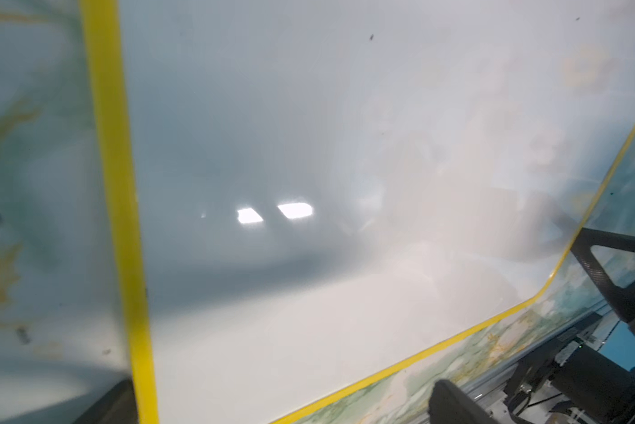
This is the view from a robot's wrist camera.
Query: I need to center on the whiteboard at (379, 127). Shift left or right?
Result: right
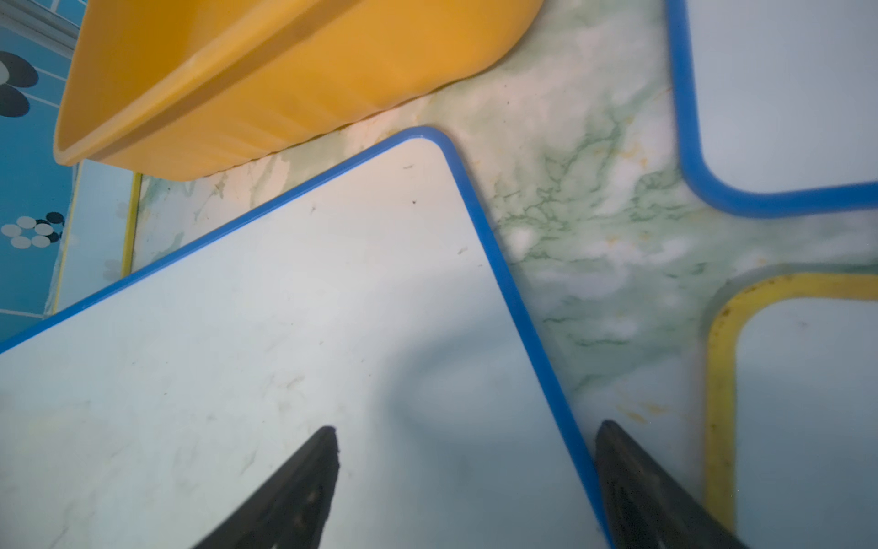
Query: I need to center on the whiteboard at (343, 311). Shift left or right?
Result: left
